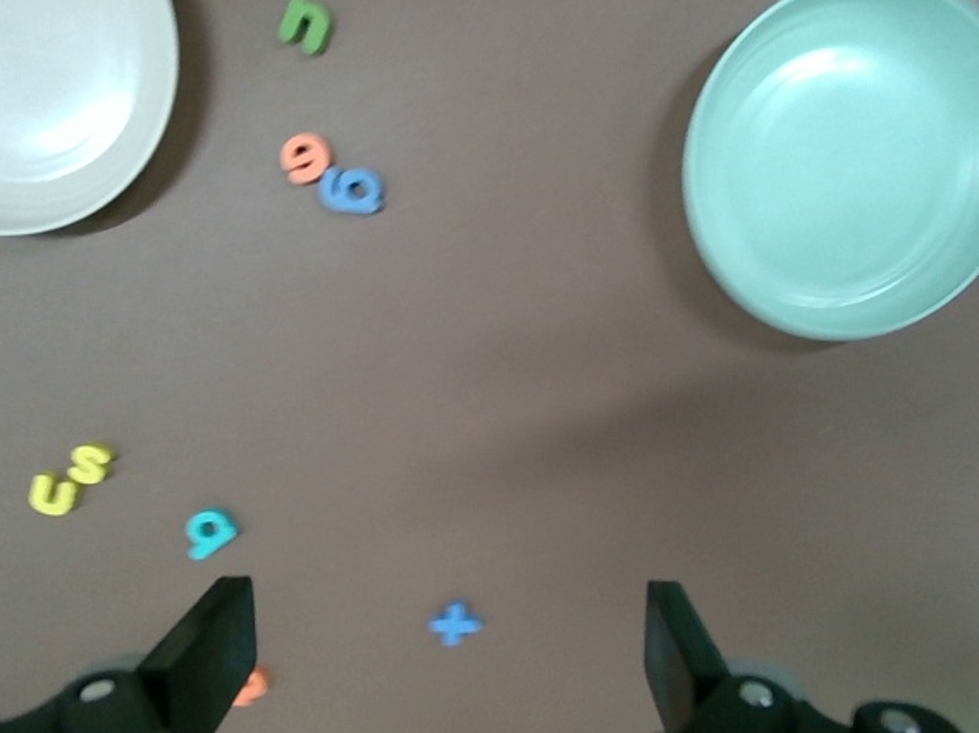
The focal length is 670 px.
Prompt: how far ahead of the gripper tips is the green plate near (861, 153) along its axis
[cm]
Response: 24 cm

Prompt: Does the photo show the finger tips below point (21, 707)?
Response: no

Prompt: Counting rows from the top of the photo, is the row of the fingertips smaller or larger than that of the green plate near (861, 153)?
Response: larger

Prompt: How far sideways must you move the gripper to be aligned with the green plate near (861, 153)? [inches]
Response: right by 9 in

